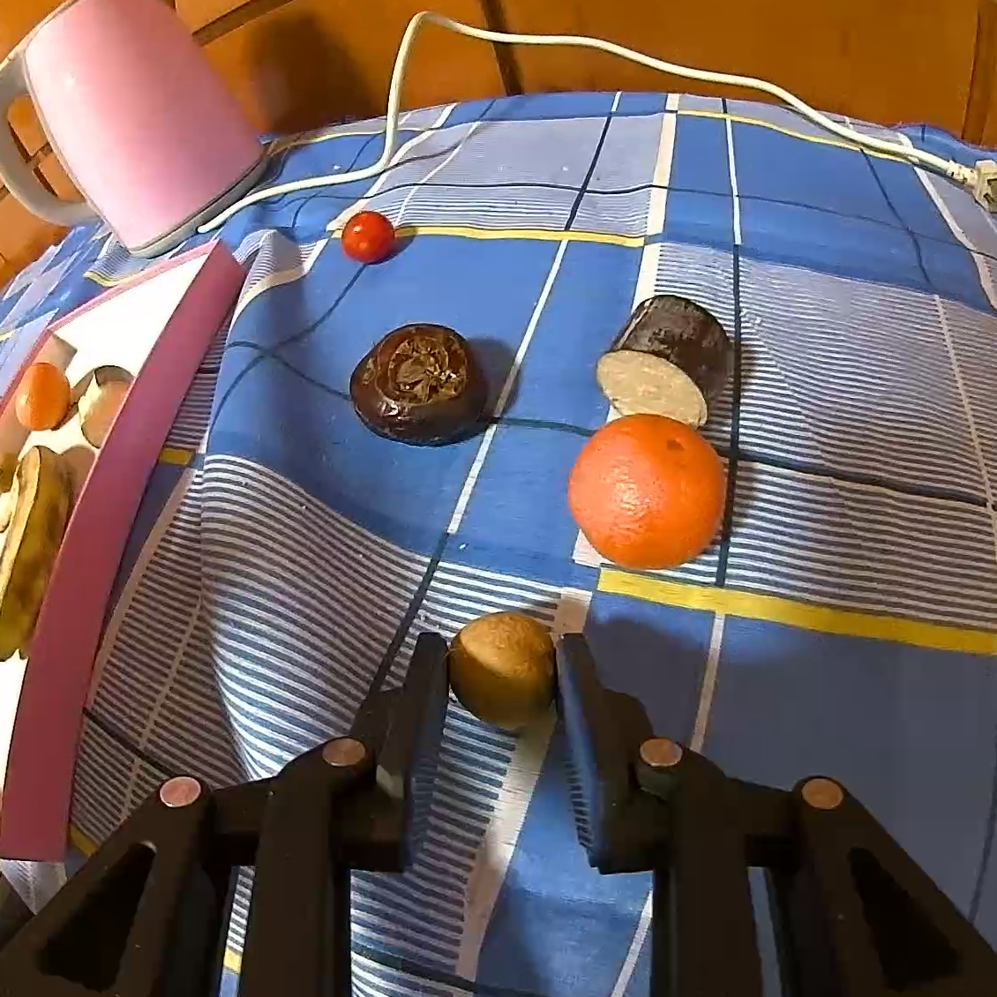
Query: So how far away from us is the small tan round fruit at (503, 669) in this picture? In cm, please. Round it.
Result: approx. 11 cm
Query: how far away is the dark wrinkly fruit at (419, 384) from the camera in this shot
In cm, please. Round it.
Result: approx. 16 cm
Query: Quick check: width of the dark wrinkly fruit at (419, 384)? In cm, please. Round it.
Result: approx. 4 cm
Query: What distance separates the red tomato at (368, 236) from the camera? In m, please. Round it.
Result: approx. 0.23 m
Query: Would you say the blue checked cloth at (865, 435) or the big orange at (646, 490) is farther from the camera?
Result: the blue checked cloth
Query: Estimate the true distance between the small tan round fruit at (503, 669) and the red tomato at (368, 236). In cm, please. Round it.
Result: approx. 21 cm
